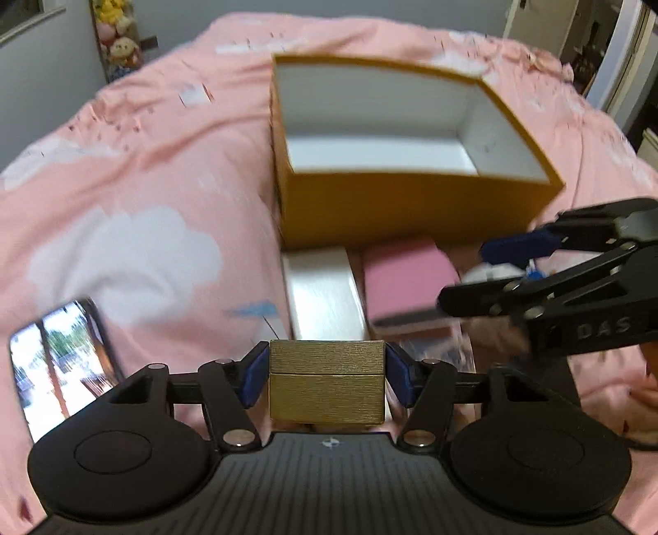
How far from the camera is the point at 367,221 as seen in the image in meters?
0.25

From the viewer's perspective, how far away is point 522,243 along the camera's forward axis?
149 mm

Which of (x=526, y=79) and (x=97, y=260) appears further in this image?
(x=526, y=79)

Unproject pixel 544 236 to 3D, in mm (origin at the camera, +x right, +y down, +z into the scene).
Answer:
(115, -20, 135)

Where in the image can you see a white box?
(324,296)

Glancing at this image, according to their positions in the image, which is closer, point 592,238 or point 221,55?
point 592,238

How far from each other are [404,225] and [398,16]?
77.61 inches

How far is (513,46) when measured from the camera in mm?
791

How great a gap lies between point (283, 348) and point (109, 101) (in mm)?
599

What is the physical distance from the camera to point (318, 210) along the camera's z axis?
0.23 m

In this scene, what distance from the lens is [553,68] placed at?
0.81 meters

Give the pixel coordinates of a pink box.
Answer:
(406, 275)

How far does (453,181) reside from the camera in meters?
0.22

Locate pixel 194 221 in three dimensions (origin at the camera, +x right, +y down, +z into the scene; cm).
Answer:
(-11.1, -4.3, 22.9)

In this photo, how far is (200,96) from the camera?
38.3 cm

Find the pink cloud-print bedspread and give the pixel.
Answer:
(144, 173)

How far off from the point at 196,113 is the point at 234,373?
0.40 m

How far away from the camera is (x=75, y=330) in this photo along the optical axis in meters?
0.14

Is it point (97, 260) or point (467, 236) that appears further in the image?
point (467, 236)

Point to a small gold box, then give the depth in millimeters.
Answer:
(326, 380), 130 millimeters

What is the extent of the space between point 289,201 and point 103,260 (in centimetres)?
14.6

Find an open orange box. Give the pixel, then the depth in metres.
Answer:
[411,197], 0.231 metres

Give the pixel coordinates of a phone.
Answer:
(57, 362)
